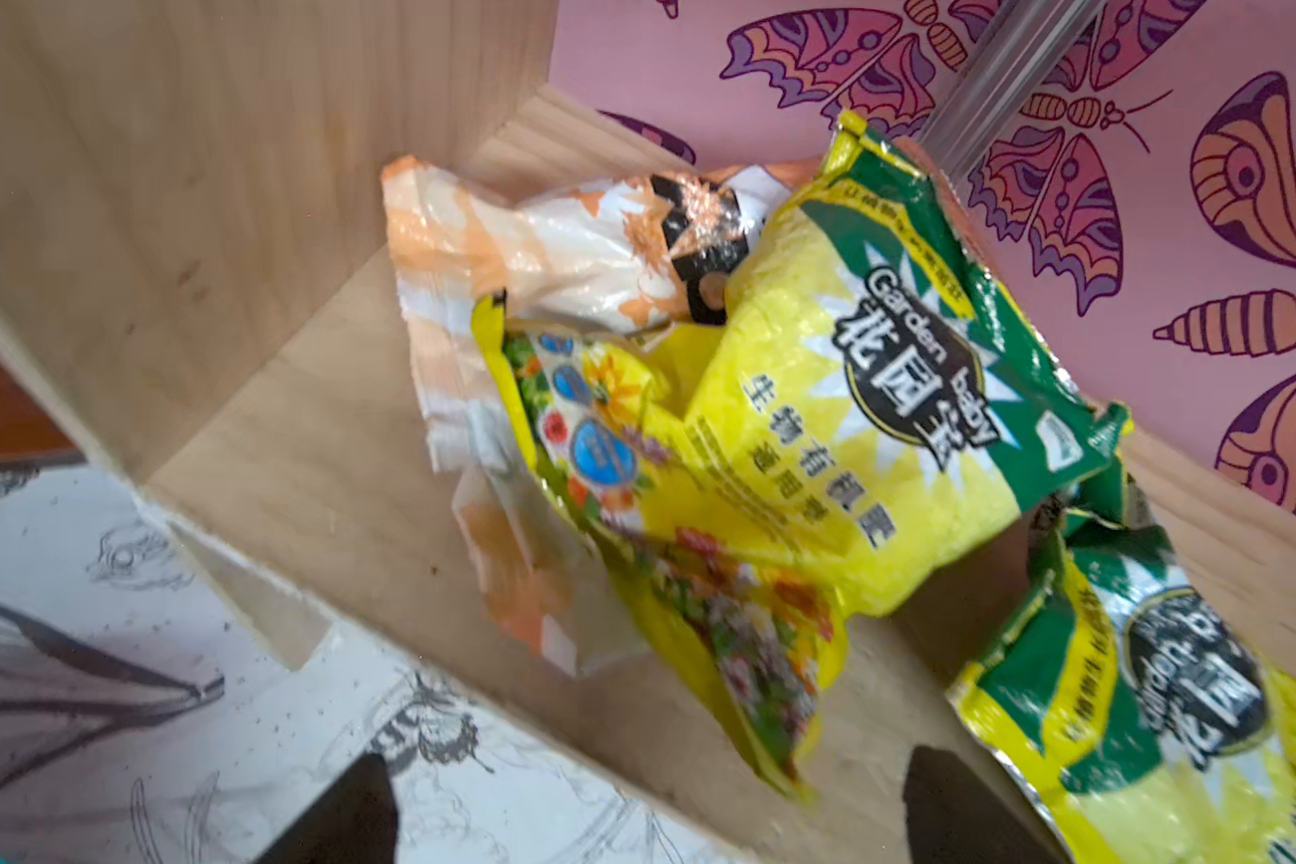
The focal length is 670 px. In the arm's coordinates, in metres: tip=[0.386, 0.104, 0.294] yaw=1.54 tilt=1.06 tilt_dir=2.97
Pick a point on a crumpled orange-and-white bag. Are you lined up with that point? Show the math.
Crumpled orange-and-white bag: at (536, 260)
Spot straight below the gripper: (512, 858)
Offset right in the image: about -0.028 m, after correcting for the viewing angle (in raw pixels, the point is right of the landing spot)
Offset up in the image: about 0.119 m
Image right, in the arm's axes = (cos(yaw), sin(yaw)) = (cos(1.54), sin(1.54)) = (0.031, 1.000)
Image up, in the arm's axes = (-sin(yaw), cos(yaw)) = (-1.000, 0.031)
Move = offset right * image right + offset up * image up = -0.028 * (0.031, 1.000) + 0.119 * (-1.000, 0.031) = (-0.120, -0.024) m
Target = tip + move = (0.386, 0.104) + (-0.120, -0.024) = (0.266, 0.080) m
Distance to move = sqrt((-0.120)^2 + (-0.024)^2) = 0.122 m
Lined up (within 0.02 m)? 0.122 >= 0.02, so no
